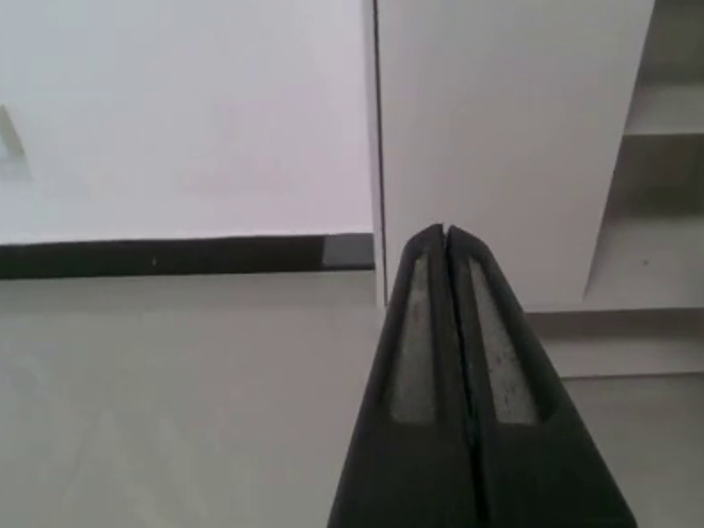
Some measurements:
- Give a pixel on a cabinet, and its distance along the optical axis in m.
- (x=516, y=104), 0.483 m
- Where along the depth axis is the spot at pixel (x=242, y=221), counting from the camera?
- around 0.823 m
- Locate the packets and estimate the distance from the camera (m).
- not visible
